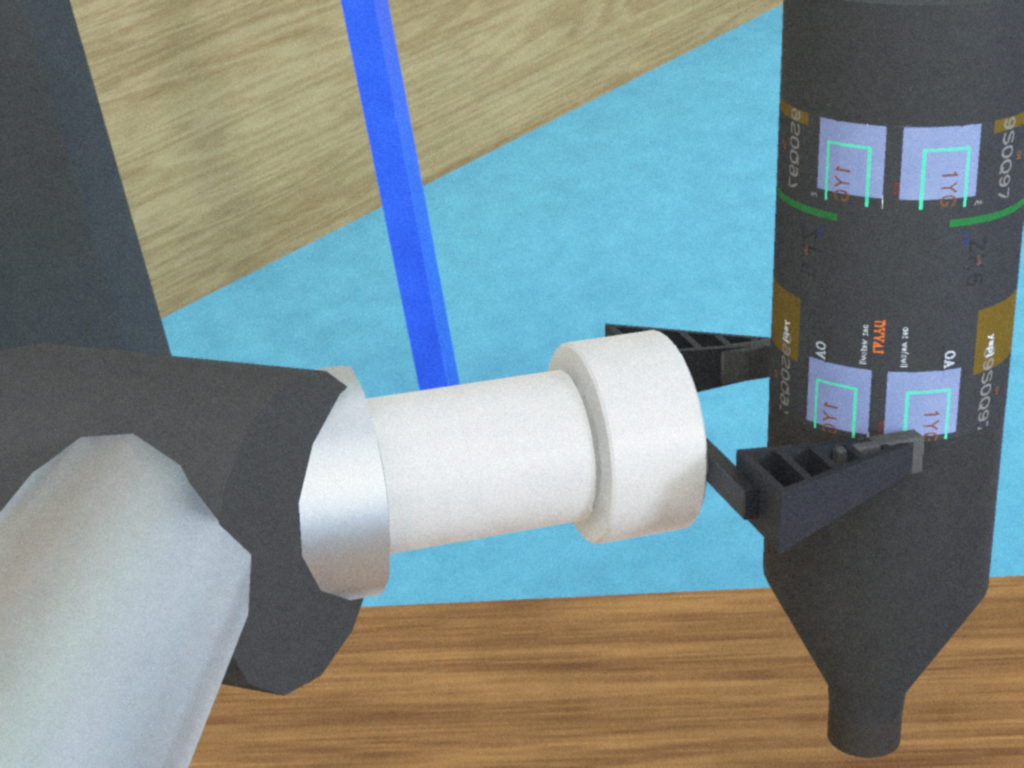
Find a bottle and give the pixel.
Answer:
(895, 323)

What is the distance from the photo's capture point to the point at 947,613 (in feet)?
2.135

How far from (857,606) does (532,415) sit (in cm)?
15.1

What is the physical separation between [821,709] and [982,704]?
7.4cm

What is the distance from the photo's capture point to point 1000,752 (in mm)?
776

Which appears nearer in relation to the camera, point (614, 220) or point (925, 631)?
point (925, 631)

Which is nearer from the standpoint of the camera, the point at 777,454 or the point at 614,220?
the point at 777,454

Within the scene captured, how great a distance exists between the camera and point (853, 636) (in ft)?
2.154

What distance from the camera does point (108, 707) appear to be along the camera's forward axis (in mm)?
399

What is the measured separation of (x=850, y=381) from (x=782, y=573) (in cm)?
9.2

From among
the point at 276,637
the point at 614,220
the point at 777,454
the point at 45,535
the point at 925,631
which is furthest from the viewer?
the point at 614,220

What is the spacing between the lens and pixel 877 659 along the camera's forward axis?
0.666 metres

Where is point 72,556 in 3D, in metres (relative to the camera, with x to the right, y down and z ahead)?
(-0.114, 0.045, 0.449)

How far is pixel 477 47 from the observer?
3.351 metres

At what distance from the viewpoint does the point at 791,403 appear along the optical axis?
0.637 m

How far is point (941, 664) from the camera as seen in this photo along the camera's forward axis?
32.65 inches

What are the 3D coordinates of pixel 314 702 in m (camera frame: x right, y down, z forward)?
(-0.099, 0.160, 0.871)

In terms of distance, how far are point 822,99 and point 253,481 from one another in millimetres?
230
